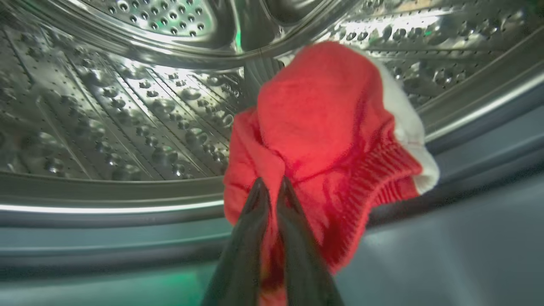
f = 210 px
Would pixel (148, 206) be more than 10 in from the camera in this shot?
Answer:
no
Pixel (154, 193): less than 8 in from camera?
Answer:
yes
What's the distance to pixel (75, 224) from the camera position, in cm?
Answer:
Looks like 13.1 cm.
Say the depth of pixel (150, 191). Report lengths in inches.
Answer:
Around 6.5 in.
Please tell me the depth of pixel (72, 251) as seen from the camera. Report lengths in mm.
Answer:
I'd say 119 mm.
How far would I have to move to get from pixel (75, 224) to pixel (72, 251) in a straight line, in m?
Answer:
Just about 0.019 m.
